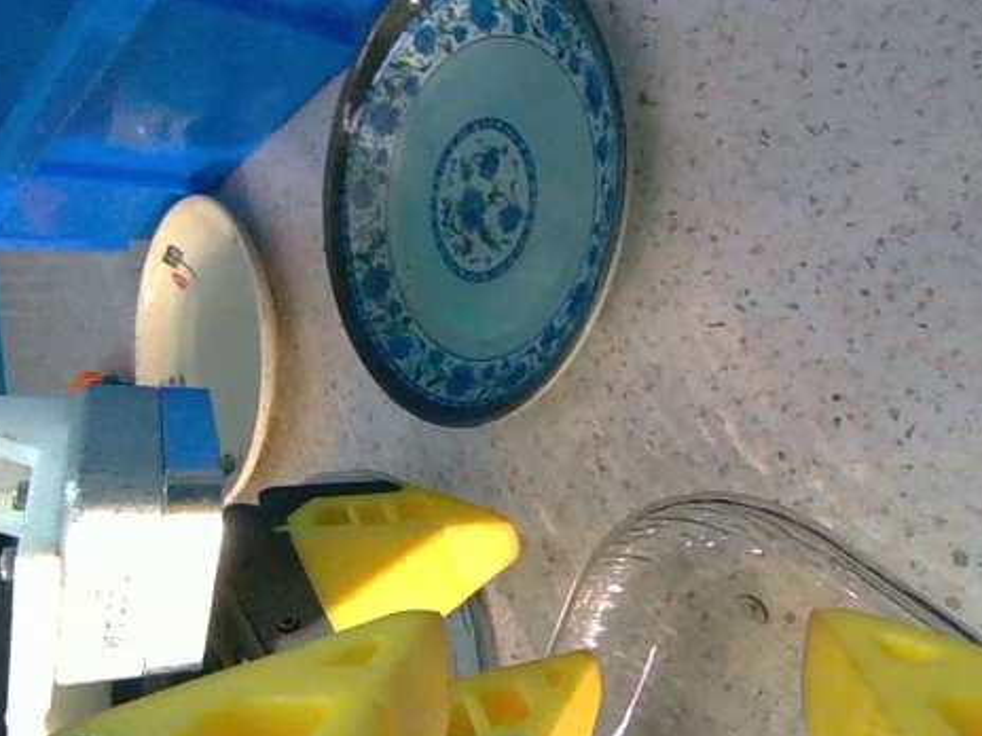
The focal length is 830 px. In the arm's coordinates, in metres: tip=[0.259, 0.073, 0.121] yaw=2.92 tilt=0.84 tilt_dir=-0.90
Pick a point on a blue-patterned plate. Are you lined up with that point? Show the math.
Blue-patterned plate: pixel (487, 189)
Spot straight below the gripper: (966, 513)
Error right in the picture ≈ -0.148 m
Error up in the picture ≈ 0.092 m
Picture right, in the arm's axes = (cos(yaw), sin(yaw)) = (cos(2.92), sin(2.92)) = (-0.976, 0.220)
Picture up, in the arm's axes = (-sin(yaw), cos(yaw)) = (-0.220, -0.976)
Move = error right × picture right + error up × picture up = -0.148 × (-0.976, 0.220) + 0.092 × (-0.220, -0.976) = (0.124, -0.122) m
New position = tip + move = (0.259, 0.073) + (0.124, -0.122) = (0.383, -0.049) m
Distance to move = √(0.124² + (-0.122)²) = 0.174 m
Lined up (within 0.02 m)? 0.174 ≥ 0.02, so no
